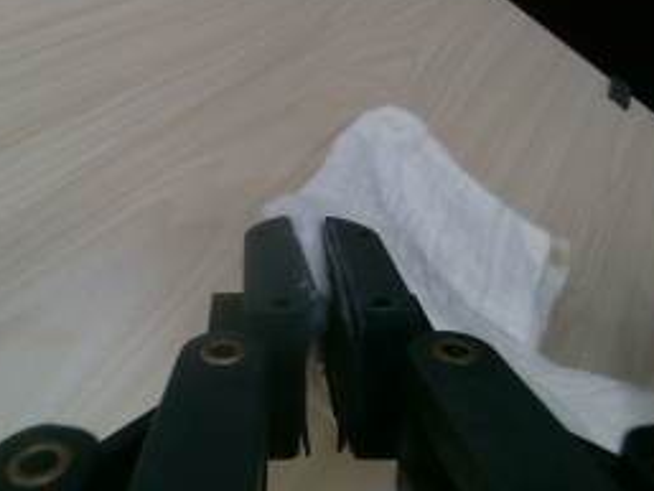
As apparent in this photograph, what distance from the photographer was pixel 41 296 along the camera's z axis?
0.622 feet

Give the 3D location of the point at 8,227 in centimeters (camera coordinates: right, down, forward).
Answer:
(-12.1, -0.7, 19.6)

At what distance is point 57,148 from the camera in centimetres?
22.3

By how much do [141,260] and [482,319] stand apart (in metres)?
0.159

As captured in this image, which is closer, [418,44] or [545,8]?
[418,44]

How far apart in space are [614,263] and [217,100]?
26.7cm

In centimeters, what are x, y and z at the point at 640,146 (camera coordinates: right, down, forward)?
(25.3, -8.2, 48.5)

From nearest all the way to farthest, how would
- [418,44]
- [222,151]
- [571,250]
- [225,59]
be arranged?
[222,151], [225,59], [571,250], [418,44]

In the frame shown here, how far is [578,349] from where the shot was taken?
312 mm

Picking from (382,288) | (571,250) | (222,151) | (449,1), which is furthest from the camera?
(449,1)

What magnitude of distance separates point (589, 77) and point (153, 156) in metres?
0.426

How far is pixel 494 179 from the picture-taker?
363 millimetres

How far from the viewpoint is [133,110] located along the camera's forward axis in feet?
0.835

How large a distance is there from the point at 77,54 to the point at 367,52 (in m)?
0.195

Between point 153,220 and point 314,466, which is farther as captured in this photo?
point 153,220

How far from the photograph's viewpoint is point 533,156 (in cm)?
39.9

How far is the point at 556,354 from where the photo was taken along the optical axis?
0.301 meters

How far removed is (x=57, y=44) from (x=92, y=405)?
0.583 ft

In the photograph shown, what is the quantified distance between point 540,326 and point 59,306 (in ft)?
0.754

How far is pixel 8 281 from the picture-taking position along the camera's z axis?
18.6 cm

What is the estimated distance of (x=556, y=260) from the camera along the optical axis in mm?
323

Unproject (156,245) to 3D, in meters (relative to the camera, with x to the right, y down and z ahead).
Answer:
(-0.071, 0.000, 0.223)
